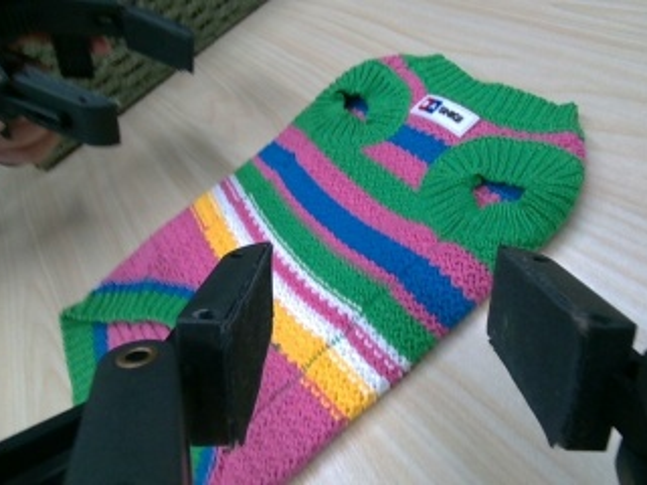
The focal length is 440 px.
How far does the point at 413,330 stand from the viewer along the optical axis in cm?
16.5

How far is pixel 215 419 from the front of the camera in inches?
2.85

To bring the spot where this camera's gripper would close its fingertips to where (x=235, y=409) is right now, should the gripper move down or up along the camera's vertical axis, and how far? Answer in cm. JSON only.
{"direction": "down", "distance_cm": 2.1}

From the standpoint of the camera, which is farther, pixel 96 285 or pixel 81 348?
pixel 96 285

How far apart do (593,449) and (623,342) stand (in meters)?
0.021

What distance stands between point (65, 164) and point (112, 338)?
214 mm

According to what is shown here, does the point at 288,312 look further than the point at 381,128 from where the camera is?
No

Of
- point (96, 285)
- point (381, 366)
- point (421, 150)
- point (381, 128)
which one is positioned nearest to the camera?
point (381, 366)

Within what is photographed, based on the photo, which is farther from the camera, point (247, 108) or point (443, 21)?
point (247, 108)

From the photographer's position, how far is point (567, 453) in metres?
0.133

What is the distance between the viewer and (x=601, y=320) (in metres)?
0.067

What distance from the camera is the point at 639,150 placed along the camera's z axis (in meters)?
0.178

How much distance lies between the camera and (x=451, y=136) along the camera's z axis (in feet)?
0.692

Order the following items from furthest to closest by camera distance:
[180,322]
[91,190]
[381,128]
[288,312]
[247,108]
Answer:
[91,190]
[247,108]
[381,128]
[288,312]
[180,322]

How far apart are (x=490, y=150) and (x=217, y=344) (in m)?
0.170

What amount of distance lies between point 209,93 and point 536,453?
32.4cm

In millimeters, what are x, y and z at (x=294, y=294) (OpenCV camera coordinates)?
(-13, 23, 199)

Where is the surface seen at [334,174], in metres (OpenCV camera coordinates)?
(0.006, -0.035, 0.229)

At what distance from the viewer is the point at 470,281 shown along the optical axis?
0.544ft

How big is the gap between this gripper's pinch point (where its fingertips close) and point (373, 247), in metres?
0.081

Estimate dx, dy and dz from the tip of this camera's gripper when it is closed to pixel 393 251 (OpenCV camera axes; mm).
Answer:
(17, -3, 74)

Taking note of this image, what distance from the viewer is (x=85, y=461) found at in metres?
0.048

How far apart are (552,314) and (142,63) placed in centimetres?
39.6

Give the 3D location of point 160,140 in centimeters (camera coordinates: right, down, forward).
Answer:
(-12.5, -7.8, 34.1)

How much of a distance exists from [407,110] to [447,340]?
0.130 meters

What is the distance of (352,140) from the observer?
0.238 metres

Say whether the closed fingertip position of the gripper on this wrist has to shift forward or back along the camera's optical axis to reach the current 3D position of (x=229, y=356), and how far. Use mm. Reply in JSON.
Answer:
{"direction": "back", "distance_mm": 42}
